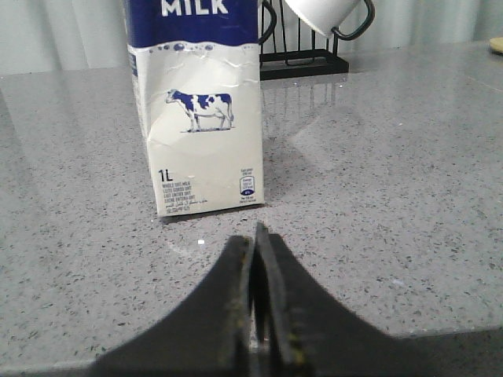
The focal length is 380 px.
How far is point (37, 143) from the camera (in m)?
0.41
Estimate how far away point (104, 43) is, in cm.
70.8
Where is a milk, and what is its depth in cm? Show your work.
Location: (192, 49)
Opposite edges: (138, 108), (259, 102)
Size in pixels = sqrt((259 - 138)^2 + (108 - 102)^2) = 121 px
Actual size ≈ 7.3 cm
Distance = focal length * actual size / size in pixels = 380 * 7.3 / 121 = 22.9 cm
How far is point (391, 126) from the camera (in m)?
0.39
